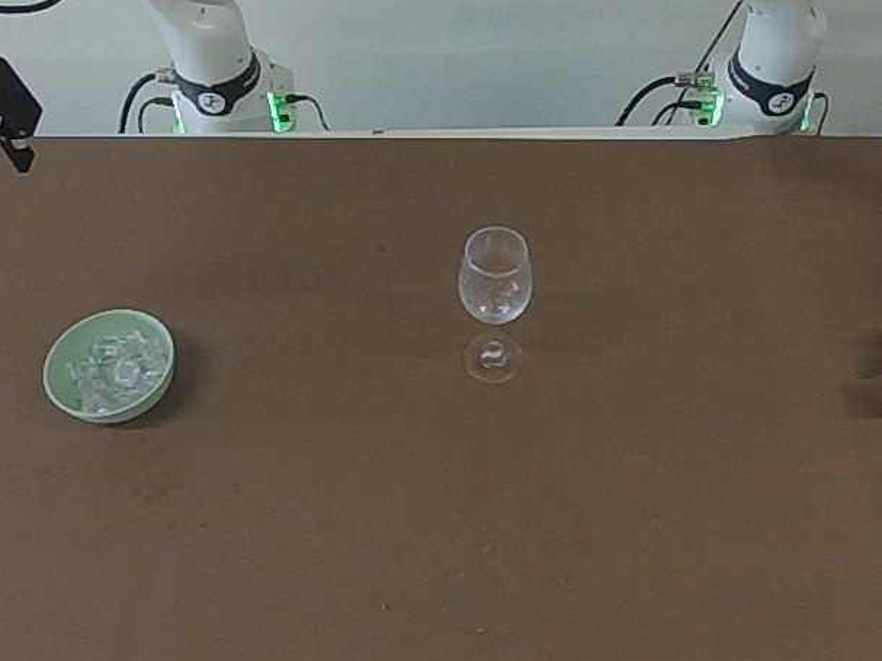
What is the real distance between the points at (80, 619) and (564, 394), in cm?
54.0
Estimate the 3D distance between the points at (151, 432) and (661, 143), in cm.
76.3
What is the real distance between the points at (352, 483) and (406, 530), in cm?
8.0
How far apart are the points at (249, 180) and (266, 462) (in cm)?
42.3
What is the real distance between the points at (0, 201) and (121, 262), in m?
0.21
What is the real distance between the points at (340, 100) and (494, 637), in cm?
141.0
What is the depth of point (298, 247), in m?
1.13
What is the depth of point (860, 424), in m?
0.99
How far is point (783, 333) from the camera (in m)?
1.06
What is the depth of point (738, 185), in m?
1.21
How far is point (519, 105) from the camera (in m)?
2.02
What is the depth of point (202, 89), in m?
1.26
